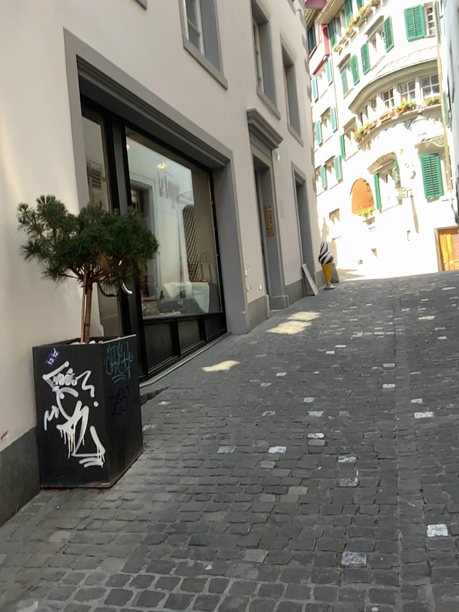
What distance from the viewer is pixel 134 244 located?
137 inches

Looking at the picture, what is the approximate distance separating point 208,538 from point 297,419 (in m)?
1.56

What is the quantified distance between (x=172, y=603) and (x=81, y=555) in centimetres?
58

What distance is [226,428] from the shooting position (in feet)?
13.4

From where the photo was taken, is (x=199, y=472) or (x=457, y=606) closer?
(x=457, y=606)

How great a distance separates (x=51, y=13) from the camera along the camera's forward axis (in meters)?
4.02

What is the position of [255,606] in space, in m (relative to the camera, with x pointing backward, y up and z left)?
(-2.17, -1.01, -0.09)

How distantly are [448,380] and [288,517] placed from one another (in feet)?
7.09

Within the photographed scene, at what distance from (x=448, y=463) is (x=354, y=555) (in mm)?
953

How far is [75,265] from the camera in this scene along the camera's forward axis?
3450mm

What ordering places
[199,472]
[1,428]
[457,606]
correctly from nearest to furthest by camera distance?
[457,606], [1,428], [199,472]

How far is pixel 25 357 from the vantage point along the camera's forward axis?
3.40m

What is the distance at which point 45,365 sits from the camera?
11.2 feet

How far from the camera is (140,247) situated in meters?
3.50

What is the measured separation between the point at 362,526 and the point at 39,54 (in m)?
3.23

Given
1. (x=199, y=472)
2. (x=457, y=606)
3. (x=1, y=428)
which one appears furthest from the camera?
(x=199, y=472)

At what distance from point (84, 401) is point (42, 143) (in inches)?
63.5

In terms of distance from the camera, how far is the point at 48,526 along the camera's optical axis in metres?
2.96

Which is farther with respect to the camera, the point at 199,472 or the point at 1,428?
the point at 199,472

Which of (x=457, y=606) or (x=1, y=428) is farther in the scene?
(x=1, y=428)

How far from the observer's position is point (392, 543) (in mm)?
2490

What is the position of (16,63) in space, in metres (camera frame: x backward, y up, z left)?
(-3.57, 1.39, 1.23)

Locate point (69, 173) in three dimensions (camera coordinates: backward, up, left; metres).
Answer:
(-4.01, 0.85, 1.02)
